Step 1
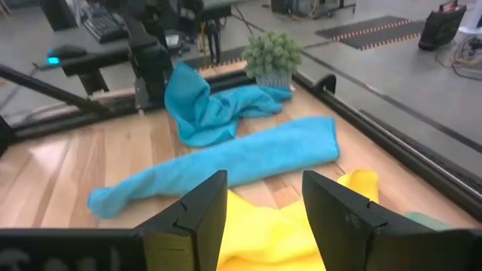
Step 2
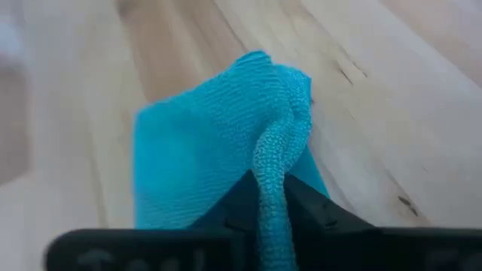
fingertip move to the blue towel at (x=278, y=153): Right by 4 mm; up by 14 mm; back by 5 mm.
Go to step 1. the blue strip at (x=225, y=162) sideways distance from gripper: Left by 39 mm.
